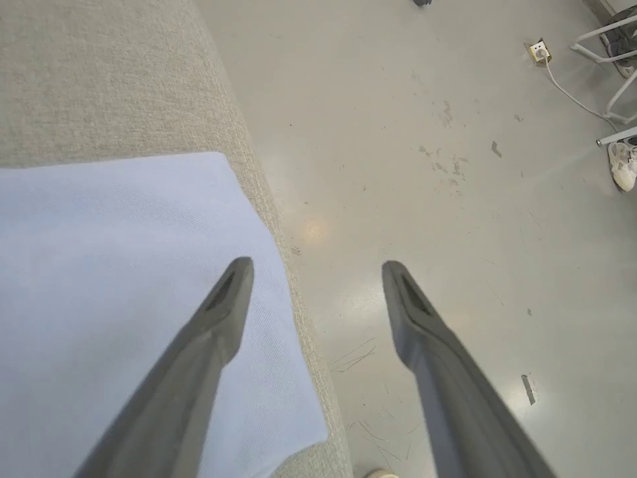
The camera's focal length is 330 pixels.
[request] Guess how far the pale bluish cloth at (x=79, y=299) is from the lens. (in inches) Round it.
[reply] 6 inches
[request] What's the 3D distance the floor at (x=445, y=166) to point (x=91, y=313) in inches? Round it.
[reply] 33 inches
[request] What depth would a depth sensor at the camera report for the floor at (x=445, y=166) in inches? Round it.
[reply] 33 inches
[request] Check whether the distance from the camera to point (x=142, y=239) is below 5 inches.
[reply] Nope
